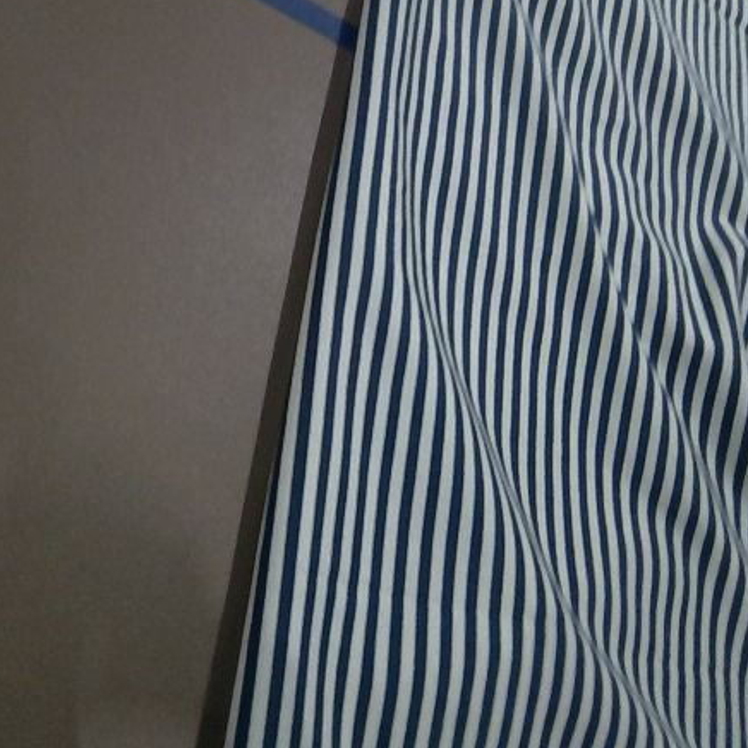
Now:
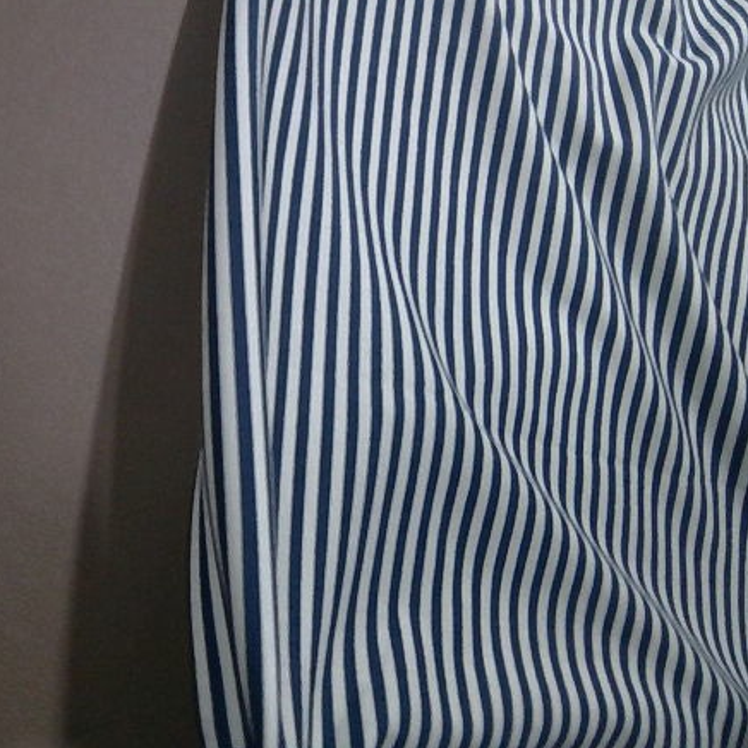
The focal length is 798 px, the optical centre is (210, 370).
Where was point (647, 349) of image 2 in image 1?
[740, 554]
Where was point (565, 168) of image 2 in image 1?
[654, 370]
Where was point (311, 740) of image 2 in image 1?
out of view
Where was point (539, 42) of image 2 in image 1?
[627, 241]
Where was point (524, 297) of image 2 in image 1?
[619, 508]
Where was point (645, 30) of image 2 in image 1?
[725, 219]
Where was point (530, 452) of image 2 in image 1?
[630, 672]
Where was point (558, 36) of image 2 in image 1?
[644, 235]
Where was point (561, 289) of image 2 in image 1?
[658, 495]
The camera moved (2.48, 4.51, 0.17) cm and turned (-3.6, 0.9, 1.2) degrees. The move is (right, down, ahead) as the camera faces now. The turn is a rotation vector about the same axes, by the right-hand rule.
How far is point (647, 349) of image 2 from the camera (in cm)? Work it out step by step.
Same point in image 1: (740, 554)
Lens distortion: small
Without the rotation = (740, 554) rotated by (3.6, -0.9, -1.2) degrees = (719, 490)
Parallax in y = 490 − 349 = 141 px
Pixels from centre = 490 − 370 = 120 px
Depth = (focal length × move down − pixels from centre × move ahead) / parallax = (798 × 4.51 − 120 × 0.17) / 141 = (3598.98 − 20.4) / 141 = 3578.58 / 141 = 25.4 cm
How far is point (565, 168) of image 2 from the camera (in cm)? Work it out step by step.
Same point in image 1: (654, 370)
Lens distortion: small
Without the rotation = (654, 370) rotated by (3.6, -0.9, -1.2) degrees = (638, 311)
Parallax in y = 311 − 168 = 143 px
Pixels from centre = 311 − 370 = -59 px
Depth = (focal length × move down − pixels from centre × move ahead) / parallax = (798 × 4.51 − (-59) × 0.17) / 143 = (3598.98 − (-10.03)) / 143 = 3609.01 / 143 = 25.2 cm
